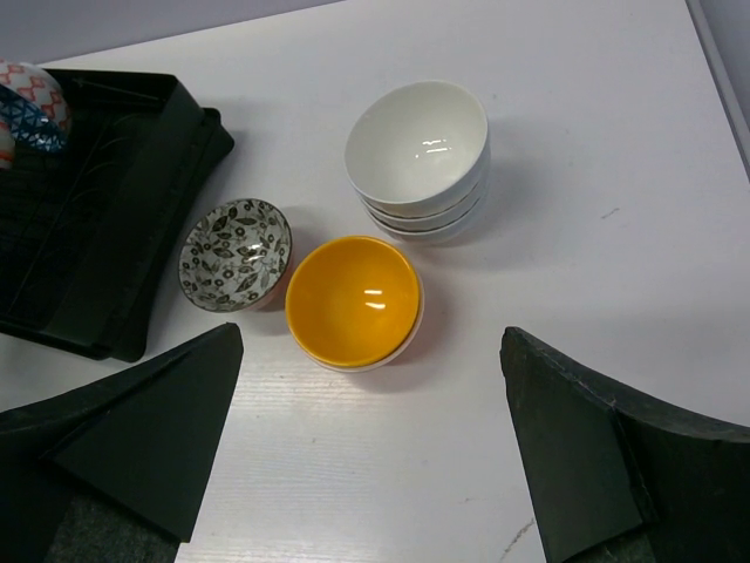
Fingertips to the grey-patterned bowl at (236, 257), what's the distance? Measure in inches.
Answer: 14.3
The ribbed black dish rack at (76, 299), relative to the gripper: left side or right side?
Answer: left
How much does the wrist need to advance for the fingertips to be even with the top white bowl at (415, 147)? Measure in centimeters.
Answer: 26.5
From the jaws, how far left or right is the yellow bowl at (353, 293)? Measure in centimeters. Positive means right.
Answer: -2.4
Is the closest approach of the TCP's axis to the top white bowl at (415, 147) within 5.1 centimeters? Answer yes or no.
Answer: no
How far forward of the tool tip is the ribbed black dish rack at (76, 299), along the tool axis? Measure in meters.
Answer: 0.157
